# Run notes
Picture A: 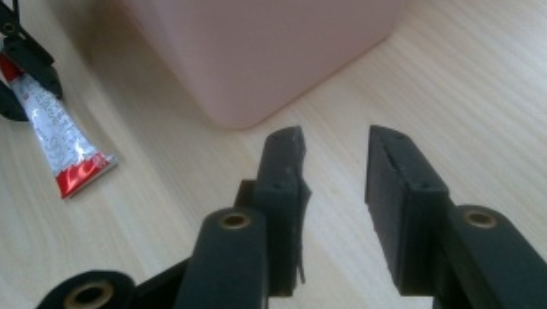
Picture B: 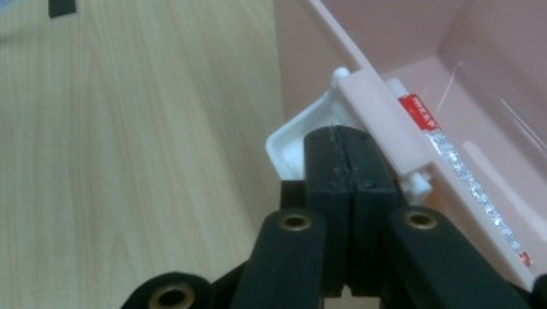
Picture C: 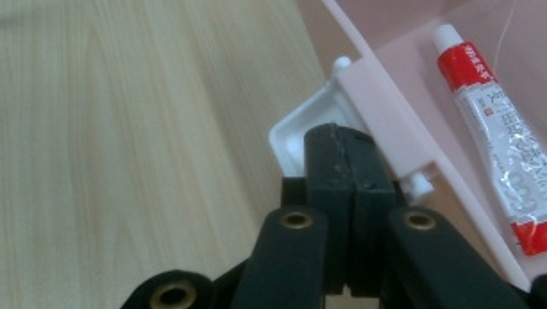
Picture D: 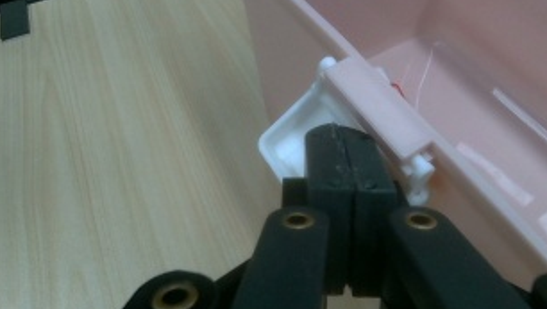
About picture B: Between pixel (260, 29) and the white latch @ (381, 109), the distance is 231 millimetres.
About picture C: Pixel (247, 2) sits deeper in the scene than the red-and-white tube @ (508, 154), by 84 millimetres.
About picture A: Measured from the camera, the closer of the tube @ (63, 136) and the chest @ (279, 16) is the chest.
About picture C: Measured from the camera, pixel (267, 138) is 224 millimetres away.
